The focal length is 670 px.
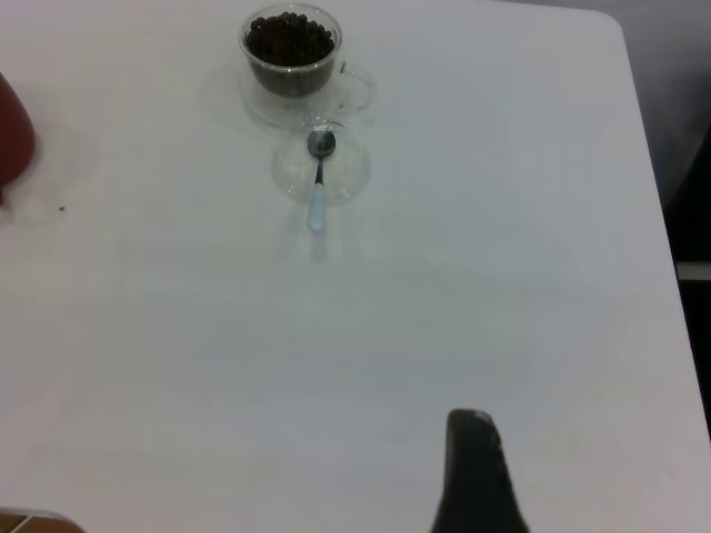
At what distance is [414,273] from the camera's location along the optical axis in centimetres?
54.5

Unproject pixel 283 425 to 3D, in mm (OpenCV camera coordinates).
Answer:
(-47, 107, 474)

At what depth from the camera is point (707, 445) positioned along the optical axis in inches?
19.01

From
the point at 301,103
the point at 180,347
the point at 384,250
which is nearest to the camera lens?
the point at 180,347

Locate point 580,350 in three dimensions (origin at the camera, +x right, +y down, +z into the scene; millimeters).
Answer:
(175, 58, 517)

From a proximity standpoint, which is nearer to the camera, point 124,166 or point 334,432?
point 334,432

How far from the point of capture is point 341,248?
555mm

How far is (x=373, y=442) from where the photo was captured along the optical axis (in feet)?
1.545

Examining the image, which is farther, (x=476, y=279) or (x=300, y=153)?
(x=300, y=153)

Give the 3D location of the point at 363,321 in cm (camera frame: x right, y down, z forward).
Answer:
(1.0, 3.7, 52.0)

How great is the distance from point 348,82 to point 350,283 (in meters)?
0.226

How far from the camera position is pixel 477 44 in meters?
0.692

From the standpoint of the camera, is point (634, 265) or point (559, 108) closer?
point (634, 265)

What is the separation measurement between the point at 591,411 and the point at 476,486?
1.415ft

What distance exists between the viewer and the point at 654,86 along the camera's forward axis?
37.01 inches

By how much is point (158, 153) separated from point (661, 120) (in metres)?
0.758

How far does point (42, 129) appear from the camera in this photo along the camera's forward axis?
0.604 m

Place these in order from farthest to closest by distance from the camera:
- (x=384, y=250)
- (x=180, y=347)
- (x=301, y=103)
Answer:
1. (x=301, y=103)
2. (x=384, y=250)
3. (x=180, y=347)

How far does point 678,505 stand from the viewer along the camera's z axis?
459 mm

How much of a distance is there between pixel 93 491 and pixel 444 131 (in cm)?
41.7

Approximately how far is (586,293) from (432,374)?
14.7 centimetres

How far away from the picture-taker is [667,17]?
2.729 feet

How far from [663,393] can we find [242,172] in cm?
38.0
